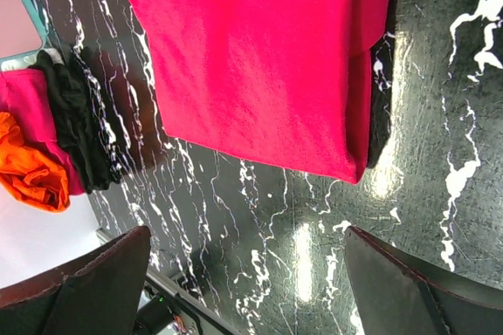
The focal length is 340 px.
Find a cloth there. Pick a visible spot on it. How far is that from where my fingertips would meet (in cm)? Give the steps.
Where the fingertips would meet: at (244, 231), depth ≈ 14.9 cm
Cloth there: at (77, 128), depth ≈ 55.3 cm
Ahead = object depth - fingertip depth = 55.3 - 14.9 = 40.4 cm
Right of the fingertips ≈ -27.7 cm
Down from the fingertips ≈ -11.4 cm
Total distance = sqrt(ahead^2 + right^2 + down^2) = sqrt(40.4^2 + (-27.7)^2 + (-11.4)^2) = 50.3 cm
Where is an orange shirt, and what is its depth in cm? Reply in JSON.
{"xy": [34, 179], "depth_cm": 54.7}
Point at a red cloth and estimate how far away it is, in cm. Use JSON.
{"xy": [261, 64], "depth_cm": 22.5}
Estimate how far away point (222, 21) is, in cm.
22.9
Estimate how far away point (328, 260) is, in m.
0.321
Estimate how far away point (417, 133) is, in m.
0.212
